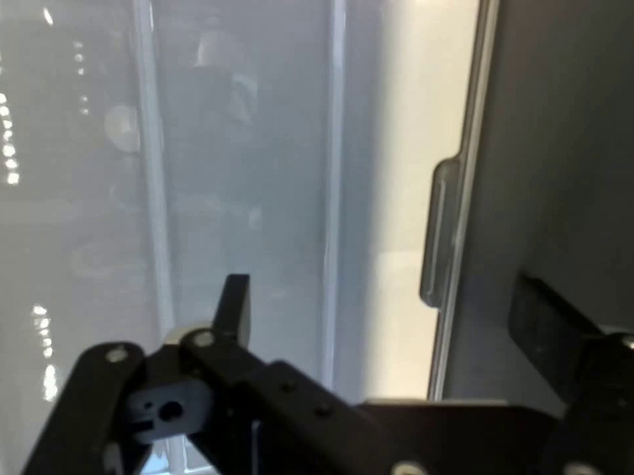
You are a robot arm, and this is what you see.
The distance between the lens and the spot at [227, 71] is 26.3 centimetres.
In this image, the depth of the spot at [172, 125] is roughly 26.1 centimetres.
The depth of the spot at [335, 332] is 32.8 centimetres.
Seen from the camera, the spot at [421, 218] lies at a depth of 32.6 centimetres.
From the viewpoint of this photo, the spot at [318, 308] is 31.9 centimetres away.
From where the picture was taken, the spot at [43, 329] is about 26.6 centimetres away.
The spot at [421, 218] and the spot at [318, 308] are 9.0 centimetres apart.
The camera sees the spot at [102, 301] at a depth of 27.3 centimetres.
